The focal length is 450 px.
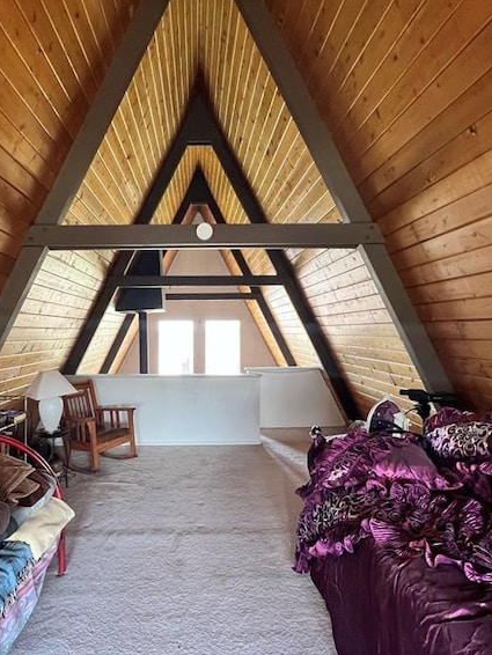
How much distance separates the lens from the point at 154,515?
3129mm

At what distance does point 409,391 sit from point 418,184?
5.15 feet

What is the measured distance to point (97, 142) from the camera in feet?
8.23

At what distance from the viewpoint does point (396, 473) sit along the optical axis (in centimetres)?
199

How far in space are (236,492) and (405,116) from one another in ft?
9.37

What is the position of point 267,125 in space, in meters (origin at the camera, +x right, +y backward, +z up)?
(0.14, -3.30, 1.44)

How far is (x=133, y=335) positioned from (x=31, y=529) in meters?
6.13

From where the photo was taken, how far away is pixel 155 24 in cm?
245

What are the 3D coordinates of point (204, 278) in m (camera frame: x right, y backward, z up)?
(-0.52, -5.39, 0.58)

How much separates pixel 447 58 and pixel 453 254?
0.94 meters

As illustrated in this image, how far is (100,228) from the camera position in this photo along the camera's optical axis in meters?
2.67

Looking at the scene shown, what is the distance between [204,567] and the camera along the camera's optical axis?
244cm

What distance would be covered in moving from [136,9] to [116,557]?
3.07 metres

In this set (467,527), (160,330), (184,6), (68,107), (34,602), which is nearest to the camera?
(467,527)

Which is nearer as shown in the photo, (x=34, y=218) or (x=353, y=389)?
(x=34, y=218)

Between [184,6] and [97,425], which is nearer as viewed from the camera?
[184,6]

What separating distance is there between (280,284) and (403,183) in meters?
2.49

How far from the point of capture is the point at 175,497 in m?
3.50

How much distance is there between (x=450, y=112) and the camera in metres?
1.86

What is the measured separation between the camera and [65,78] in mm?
2186

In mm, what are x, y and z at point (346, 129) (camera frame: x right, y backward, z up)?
(527, -2534, 1067)

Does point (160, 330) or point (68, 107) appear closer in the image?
point (68, 107)

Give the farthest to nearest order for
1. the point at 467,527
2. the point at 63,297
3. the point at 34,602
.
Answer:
1. the point at 63,297
2. the point at 34,602
3. the point at 467,527
